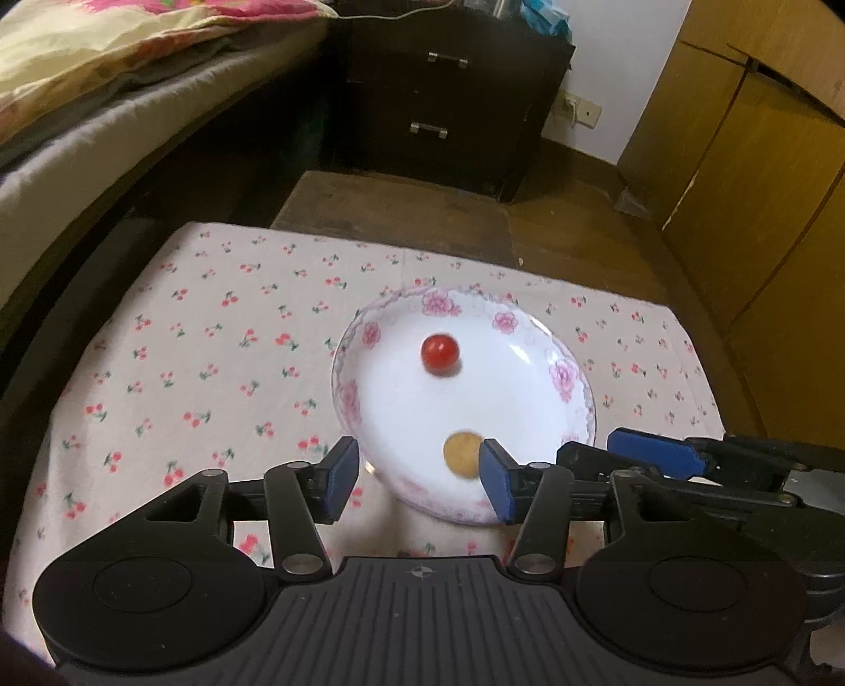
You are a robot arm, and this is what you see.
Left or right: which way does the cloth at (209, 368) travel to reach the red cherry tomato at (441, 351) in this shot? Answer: Right.
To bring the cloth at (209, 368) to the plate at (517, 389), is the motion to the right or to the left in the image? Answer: Right.
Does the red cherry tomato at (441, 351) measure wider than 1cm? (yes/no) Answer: Yes.
